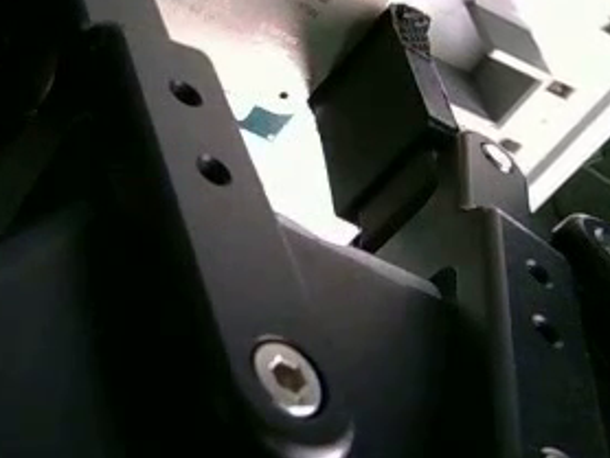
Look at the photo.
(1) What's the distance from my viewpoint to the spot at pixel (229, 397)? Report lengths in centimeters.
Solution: 7cm
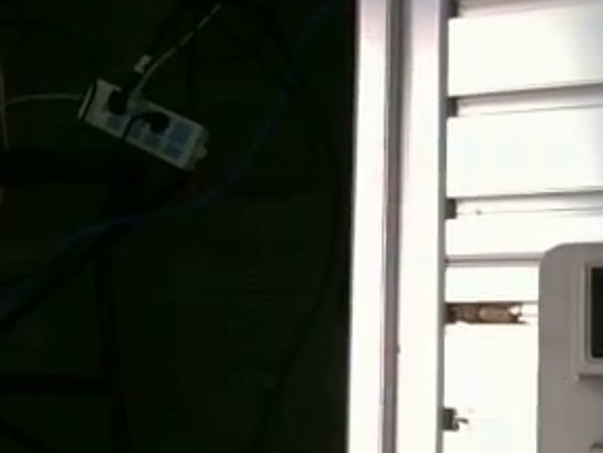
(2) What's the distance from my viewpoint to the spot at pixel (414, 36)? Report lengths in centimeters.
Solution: 32cm
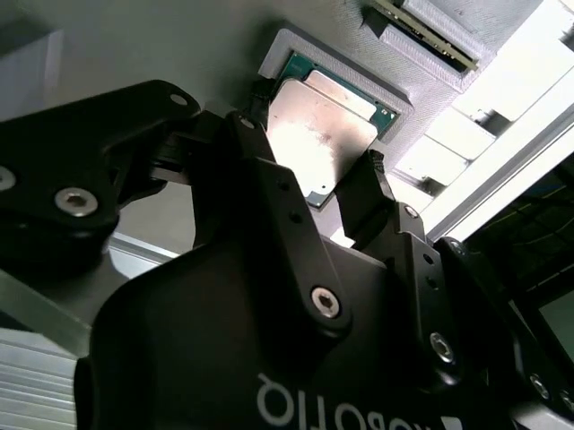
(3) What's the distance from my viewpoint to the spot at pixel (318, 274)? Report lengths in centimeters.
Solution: 7cm
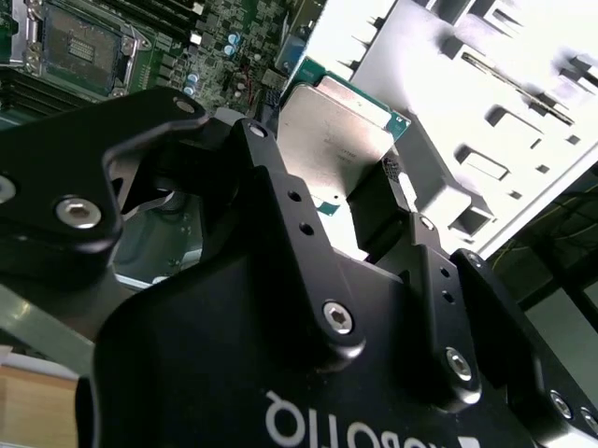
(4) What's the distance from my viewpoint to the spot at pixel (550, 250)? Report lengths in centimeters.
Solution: 160cm
